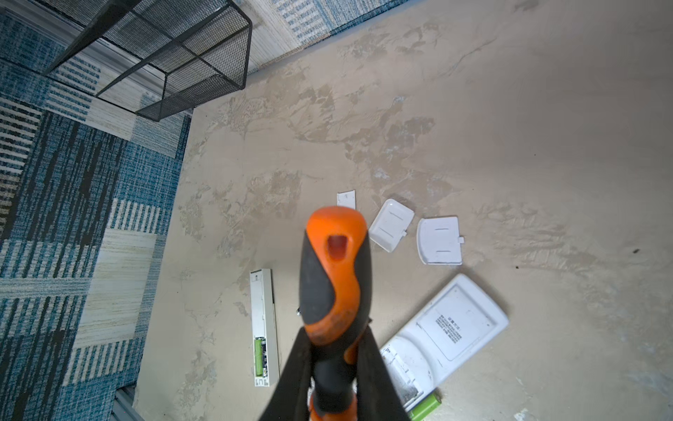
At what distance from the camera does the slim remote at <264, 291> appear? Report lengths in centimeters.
36.7 centimeters.
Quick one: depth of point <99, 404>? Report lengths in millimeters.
556 millimeters.
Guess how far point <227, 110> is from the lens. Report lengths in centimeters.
57.1 centimeters.
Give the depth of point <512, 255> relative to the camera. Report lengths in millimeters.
232 millimeters.
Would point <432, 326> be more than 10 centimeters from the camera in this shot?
Yes.
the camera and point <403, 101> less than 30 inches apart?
Yes.
